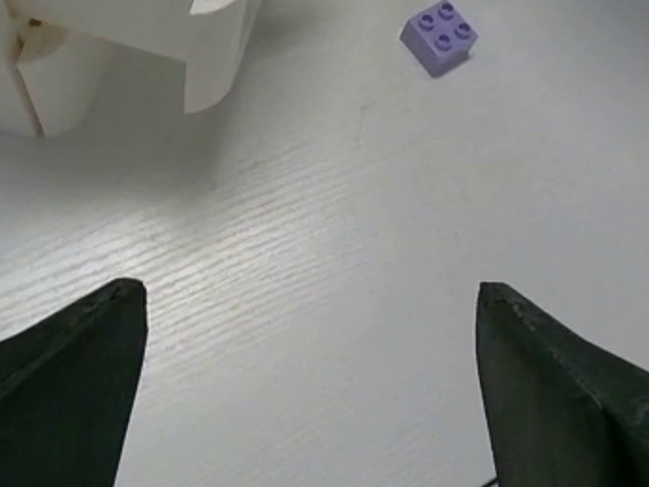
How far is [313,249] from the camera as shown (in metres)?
0.40

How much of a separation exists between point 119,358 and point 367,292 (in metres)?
0.27

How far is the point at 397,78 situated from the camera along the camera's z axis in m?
0.44

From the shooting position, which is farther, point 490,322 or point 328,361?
point 328,361

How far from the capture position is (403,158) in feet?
1.39

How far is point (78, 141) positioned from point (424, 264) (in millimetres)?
197

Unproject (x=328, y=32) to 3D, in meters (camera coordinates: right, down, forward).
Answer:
(0.002, -0.127, 0.441)

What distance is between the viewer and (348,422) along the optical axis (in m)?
0.37

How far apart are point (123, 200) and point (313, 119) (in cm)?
11.5

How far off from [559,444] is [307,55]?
36.9cm

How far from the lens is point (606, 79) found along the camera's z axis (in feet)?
1.53

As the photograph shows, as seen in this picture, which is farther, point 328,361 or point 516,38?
point 516,38

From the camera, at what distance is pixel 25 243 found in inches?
14.60

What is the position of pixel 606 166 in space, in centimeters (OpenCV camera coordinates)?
(17.3, -4.7, 44.7)

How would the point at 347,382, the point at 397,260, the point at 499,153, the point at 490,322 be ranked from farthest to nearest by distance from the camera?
the point at 499,153 > the point at 397,260 > the point at 347,382 > the point at 490,322

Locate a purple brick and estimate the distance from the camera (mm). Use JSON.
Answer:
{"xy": [441, 36], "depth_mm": 430}

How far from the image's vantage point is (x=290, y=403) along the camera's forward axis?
37.0 cm

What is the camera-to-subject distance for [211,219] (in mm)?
392
